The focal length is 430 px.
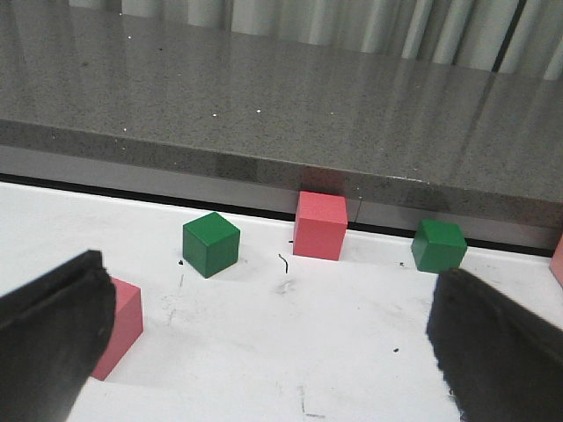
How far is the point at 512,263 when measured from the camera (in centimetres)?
58.6

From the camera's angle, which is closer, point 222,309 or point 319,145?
point 222,309

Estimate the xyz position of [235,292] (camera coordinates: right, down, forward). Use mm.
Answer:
(-52, 112, 479)

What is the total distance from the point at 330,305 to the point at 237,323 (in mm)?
107

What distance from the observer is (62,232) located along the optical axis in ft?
1.719

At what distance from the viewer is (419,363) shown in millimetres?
432

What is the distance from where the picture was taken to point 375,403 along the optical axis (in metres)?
0.390

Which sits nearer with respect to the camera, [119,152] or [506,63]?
[119,152]

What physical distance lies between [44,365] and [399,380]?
40.2cm

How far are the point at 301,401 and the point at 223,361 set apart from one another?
0.079 meters

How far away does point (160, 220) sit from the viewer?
567 mm

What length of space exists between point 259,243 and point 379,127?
285 millimetres

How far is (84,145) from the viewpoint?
0.559m

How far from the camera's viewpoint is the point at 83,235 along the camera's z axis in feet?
1.719

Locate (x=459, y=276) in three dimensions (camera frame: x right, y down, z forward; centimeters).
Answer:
(3.7, 1.8, 9.0)

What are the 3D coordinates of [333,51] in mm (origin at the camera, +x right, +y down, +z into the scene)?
(125, -340, 1049)

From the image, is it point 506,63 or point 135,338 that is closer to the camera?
point 135,338

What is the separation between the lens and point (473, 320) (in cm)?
8.4

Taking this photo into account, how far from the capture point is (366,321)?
470 mm

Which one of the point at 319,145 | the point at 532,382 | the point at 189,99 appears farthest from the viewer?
the point at 189,99

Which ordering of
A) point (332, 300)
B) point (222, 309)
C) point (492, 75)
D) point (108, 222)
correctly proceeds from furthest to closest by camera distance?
point (492, 75)
point (108, 222)
point (332, 300)
point (222, 309)

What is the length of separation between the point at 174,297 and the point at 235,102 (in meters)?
0.347

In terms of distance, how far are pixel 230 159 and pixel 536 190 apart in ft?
1.334
